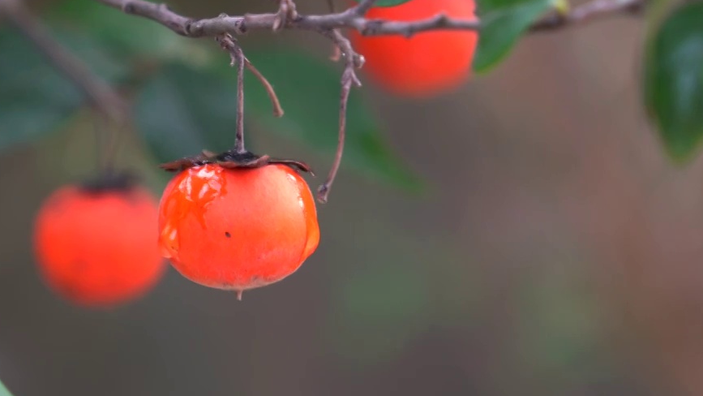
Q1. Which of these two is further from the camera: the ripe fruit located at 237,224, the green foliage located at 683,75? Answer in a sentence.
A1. I'd go with the green foliage.

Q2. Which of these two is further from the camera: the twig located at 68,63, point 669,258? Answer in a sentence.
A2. I'd go with point 669,258.

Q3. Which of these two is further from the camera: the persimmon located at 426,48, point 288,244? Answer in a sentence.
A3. I'd go with the persimmon located at 426,48.

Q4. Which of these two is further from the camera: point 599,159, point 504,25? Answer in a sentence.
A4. I'd go with point 599,159.

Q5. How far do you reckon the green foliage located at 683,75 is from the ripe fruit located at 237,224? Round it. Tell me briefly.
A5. 9 cm

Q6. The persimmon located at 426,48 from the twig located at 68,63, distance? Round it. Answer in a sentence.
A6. The distance is about 7 cm.

